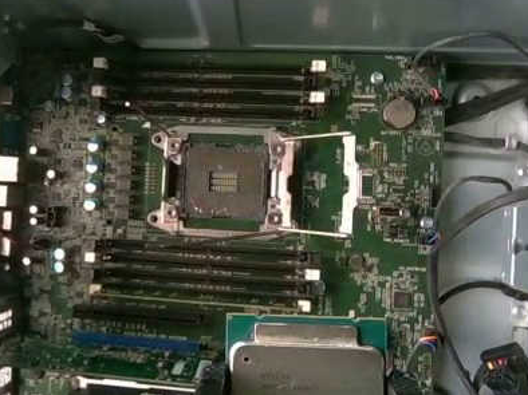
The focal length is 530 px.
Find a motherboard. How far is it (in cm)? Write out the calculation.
Pixel: (207, 189)
Endpoints: (7, 245), (427, 252)
Size in pixels = sqrt((427 - 7)^2 + (252 - 245)^2) = 420 px
Real size: about 28.5 cm
Depth = focal length * real size / size in pixels = 530 * 28.5 / 420 = 36.0 cm
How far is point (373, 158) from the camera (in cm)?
35.3
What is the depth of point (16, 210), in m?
0.377
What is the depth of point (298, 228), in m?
0.357
